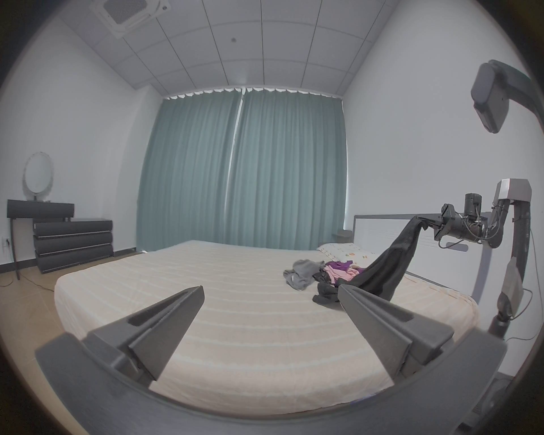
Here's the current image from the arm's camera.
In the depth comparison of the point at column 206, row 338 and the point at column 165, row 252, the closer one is the point at column 206, row 338.
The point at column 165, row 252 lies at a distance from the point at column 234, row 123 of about one hundred ninety-seven centimetres.
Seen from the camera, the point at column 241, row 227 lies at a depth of one hundred ninety-seven centimetres.
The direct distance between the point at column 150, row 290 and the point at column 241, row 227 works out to one hundred fifty-one centimetres.
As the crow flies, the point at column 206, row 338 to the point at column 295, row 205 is one hundred eighty centimetres.
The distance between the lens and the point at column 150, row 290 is forty-seven centimetres.
